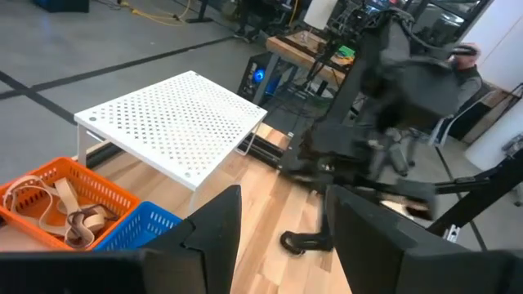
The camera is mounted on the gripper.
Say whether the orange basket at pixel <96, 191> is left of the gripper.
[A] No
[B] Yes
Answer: [B] Yes
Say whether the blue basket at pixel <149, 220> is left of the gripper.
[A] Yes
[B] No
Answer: [A] Yes
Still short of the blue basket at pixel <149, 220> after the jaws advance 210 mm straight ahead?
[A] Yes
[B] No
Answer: [A] Yes
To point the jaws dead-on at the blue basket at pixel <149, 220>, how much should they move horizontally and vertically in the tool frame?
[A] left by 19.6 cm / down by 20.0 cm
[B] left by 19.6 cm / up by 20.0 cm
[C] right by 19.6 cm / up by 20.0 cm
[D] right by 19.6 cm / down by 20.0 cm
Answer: [A] left by 19.6 cm / down by 20.0 cm
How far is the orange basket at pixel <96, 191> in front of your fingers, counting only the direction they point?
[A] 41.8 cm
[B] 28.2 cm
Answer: [B] 28.2 cm
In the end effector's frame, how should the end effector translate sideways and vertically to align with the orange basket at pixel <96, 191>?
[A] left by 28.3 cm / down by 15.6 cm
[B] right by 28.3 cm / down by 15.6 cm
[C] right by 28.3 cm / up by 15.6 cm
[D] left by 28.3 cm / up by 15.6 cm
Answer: [A] left by 28.3 cm / down by 15.6 cm
